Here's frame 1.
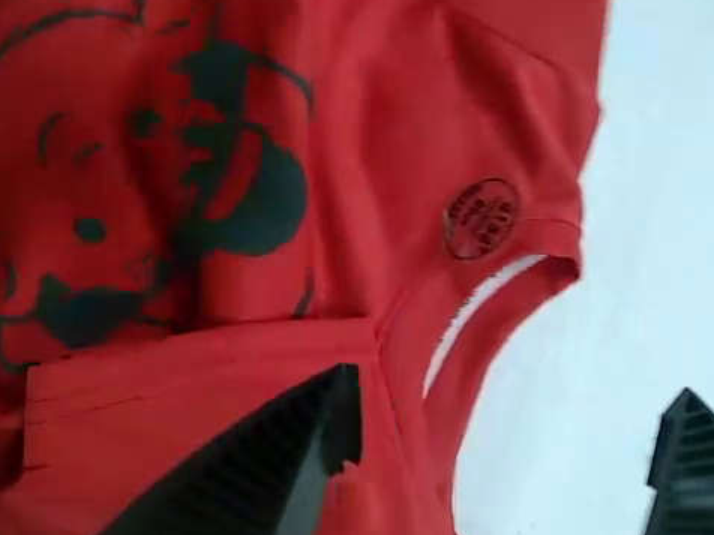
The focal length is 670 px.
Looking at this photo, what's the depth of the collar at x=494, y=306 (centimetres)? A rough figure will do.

24 centimetres

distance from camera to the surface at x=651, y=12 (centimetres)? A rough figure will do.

26 centimetres

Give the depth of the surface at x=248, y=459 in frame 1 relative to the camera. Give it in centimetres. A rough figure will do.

10 centimetres

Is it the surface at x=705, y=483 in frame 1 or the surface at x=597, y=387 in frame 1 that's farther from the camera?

the surface at x=597, y=387 in frame 1

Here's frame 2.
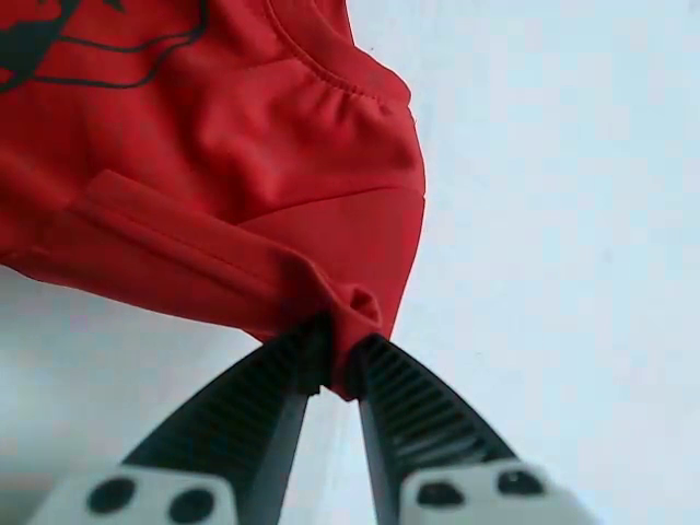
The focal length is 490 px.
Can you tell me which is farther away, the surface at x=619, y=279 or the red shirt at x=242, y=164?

the surface at x=619, y=279

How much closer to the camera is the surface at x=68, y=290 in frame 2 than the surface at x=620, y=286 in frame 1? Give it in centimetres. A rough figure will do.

5 centimetres

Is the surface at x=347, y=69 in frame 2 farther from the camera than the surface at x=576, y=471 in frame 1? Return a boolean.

false

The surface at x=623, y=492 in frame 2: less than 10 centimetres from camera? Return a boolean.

false

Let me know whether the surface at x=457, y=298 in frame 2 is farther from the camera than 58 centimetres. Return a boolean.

false

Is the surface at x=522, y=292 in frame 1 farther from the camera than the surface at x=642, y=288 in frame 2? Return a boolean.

false

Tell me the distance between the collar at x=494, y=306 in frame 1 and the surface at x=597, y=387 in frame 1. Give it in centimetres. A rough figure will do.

5 centimetres

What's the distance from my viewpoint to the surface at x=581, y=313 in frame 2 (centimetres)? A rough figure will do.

26 centimetres

